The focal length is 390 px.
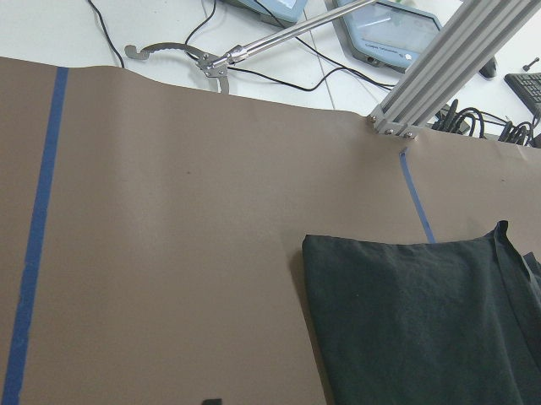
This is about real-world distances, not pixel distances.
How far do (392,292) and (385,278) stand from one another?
0.01m

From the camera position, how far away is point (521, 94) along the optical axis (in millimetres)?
991

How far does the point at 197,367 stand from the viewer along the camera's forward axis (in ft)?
0.97

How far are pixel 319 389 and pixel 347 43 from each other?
0.70 metres

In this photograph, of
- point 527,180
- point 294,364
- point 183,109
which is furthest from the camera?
point 527,180

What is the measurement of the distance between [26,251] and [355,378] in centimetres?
28.1

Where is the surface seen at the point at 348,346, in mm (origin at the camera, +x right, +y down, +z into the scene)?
(68, 124, 343)

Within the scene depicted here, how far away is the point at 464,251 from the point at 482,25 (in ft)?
0.80

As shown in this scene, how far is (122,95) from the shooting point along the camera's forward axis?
0.40 metres

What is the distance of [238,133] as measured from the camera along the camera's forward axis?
1.418 ft

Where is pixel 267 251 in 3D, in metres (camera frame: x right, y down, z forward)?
(-0.003, 0.044, 0.368)

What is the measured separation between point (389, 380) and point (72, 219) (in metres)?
0.30

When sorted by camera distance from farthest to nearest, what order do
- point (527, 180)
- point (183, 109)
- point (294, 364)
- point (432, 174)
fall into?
point (527, 180) → point (432, 174) → point (183, 109) → point (294, 364)

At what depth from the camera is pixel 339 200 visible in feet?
1.43

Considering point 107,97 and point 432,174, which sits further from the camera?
point 432,174

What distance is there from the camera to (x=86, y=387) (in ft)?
0.86

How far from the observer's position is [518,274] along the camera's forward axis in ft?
1.56

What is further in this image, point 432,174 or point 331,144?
point 432,174

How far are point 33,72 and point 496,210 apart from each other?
22.55 inches

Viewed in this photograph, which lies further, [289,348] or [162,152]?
[162,152]

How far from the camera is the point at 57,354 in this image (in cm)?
26.7

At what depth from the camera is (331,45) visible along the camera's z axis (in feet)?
2.60

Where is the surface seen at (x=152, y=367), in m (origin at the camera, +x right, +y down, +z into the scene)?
(-0.085, 0.118, 0.284)
